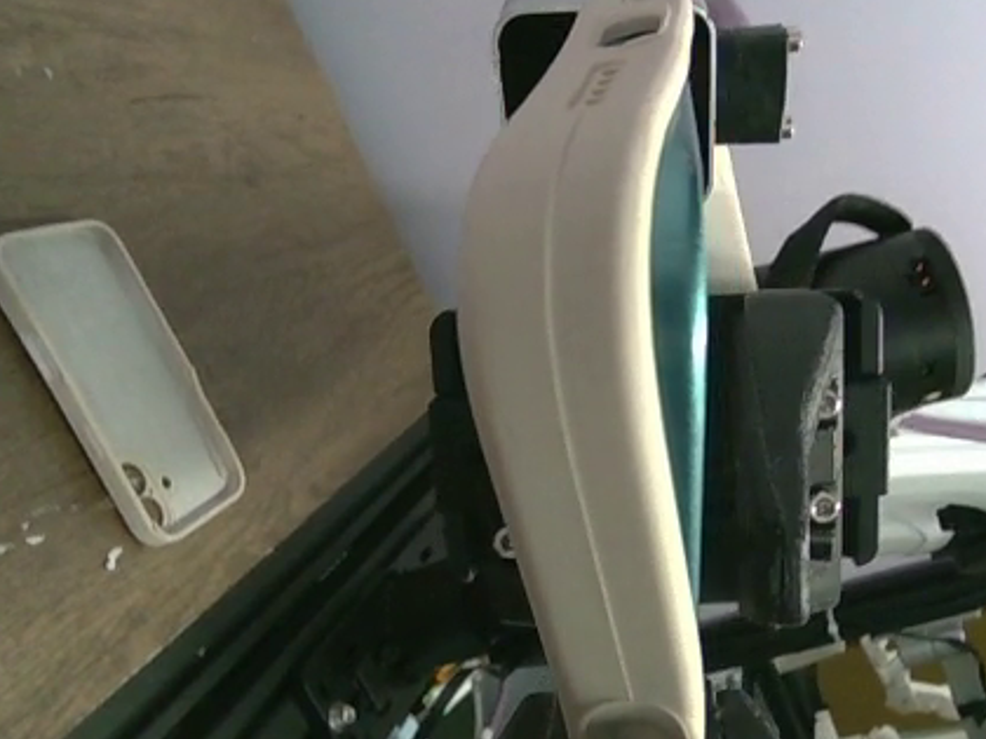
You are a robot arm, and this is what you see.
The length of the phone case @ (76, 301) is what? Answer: approx. 15.4 cm
